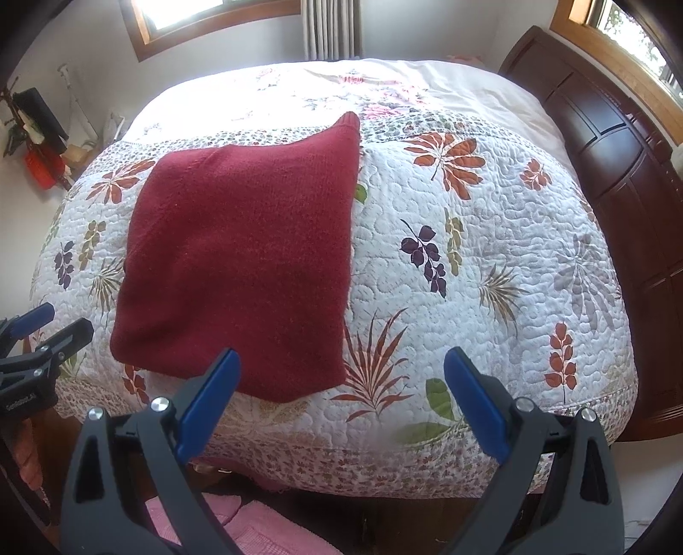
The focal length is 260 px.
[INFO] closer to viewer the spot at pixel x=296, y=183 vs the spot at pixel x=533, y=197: The spot at pixel x=296, y=183
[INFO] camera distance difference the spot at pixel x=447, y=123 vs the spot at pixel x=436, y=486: 15.6 cm
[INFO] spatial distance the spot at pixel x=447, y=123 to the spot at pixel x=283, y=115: 58.6 cm
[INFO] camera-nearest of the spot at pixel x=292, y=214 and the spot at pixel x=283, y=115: The spot at pixel x=292, y=214
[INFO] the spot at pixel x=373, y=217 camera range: 30.7 cm
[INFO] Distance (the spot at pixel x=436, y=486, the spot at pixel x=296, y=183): 42.4 cm
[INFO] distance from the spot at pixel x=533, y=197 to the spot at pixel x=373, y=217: 32.1 cm
